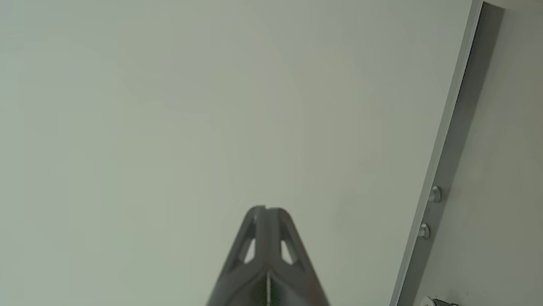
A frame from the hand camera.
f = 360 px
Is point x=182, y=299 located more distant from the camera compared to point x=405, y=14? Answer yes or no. yes
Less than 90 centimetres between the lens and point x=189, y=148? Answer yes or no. yes
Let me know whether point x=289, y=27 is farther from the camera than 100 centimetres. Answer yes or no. no
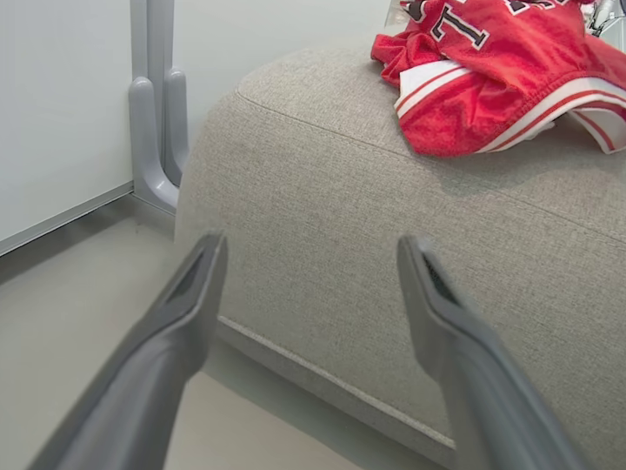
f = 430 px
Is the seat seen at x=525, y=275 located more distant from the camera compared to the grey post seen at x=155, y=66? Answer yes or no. no
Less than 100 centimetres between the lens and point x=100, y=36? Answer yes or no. yes
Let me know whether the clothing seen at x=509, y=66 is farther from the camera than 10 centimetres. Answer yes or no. yes
